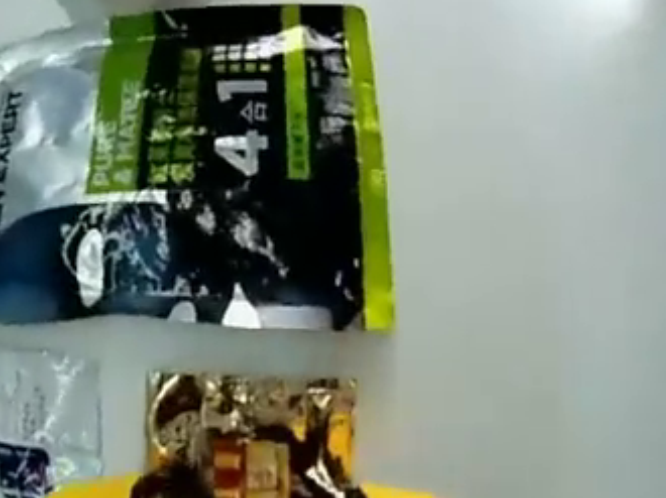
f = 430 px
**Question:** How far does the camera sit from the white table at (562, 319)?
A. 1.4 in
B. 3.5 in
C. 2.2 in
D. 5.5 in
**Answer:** D

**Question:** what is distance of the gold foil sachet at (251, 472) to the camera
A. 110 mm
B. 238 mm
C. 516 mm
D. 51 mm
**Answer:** A

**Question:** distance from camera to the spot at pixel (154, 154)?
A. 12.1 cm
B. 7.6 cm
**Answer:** A

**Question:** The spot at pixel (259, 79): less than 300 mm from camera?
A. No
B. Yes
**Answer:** B

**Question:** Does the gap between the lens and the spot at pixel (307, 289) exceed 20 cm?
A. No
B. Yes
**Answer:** A

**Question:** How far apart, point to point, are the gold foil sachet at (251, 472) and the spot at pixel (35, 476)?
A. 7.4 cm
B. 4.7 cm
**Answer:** A

